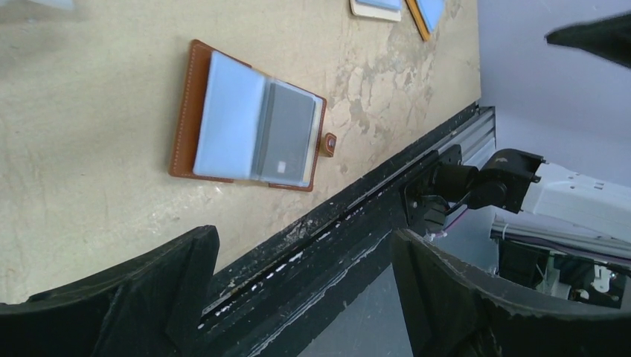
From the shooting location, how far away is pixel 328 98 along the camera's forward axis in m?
0.36

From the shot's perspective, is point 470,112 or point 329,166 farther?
point 470,112

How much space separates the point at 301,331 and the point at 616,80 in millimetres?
668

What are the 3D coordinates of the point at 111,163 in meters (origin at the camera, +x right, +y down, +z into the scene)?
(-0.145, -0.013, 0.220)

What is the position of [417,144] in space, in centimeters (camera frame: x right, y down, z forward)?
(15.6, -5.9, 51.4)

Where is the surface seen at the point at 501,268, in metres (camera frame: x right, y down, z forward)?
(0.489, 0.234, 0.856)

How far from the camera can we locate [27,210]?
19.3 cm

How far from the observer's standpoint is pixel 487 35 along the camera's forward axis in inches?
25.90

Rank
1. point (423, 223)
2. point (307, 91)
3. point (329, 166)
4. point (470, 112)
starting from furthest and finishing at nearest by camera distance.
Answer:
point (470, 112)
point (423, 223)
point (329, 166)
point (307, 91)

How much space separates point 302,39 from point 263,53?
0.172 ft

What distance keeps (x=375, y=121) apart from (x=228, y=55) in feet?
0.74

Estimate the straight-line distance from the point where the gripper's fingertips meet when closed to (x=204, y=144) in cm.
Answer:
13.5

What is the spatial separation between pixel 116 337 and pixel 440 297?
0.08 m

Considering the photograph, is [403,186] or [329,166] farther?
[403,186]

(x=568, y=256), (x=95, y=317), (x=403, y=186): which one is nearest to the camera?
(x=95, y=317)

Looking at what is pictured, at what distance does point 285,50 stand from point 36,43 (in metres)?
0.19

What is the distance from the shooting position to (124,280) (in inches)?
3.21

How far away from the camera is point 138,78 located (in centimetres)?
22.6

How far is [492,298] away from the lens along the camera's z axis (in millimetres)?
69

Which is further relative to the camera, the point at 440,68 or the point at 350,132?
the point at 440,68

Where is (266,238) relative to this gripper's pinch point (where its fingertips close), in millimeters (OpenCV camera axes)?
(-47, 33, 173)

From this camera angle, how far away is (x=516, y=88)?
663 millimetres

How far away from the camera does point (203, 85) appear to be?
241mm

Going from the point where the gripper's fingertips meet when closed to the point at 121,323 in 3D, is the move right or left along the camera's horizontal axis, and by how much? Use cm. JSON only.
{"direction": "left", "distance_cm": 3.9}

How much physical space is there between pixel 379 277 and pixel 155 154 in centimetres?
34.0

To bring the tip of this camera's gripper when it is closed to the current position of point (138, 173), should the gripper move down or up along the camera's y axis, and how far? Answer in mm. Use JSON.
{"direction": "up", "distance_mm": 30}

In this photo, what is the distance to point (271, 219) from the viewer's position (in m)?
0.33
